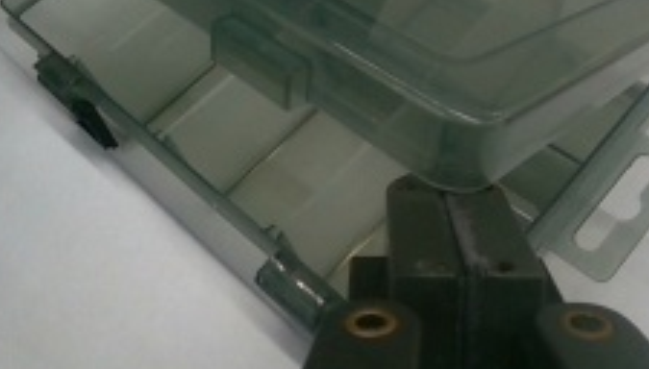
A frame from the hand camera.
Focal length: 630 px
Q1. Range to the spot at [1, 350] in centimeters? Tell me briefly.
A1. The spot at [1, 350] sits about 20.9 centimeters away.

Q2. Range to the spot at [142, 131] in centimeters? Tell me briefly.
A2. The spot at [142, 131] sits about 18.6 centimeters away.

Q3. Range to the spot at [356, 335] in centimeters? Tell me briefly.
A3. The spot at [356, 335] sits about 7.0 centimeters away.

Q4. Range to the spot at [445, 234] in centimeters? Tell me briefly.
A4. The spot at [445, 234] sits about 8.7 centimeters away.

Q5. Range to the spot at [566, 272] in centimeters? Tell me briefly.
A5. The spot at [566, 272] sits about 17.8 centimeters away.

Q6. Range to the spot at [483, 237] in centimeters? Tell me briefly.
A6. The spot at [483, 237] sits about 8.6 centimeters away.

